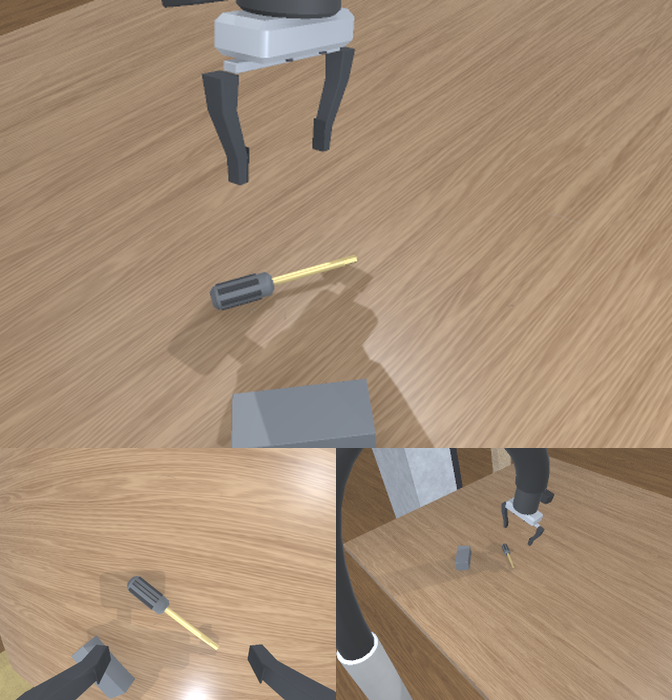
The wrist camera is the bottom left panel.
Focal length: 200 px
does the surface at (102, 489) sit further than 10 centimeters away from the lens
Reply YES or NO. Answer: YES
does the block seen at (113, 674) sit further than 40 centimeters away from the lens
Reply YES or NO. Answer: NO
does the screwdriver seen at (162, 605) sit further than 44 centimeters away from the lens
Reply YES or NO. Answer: NO
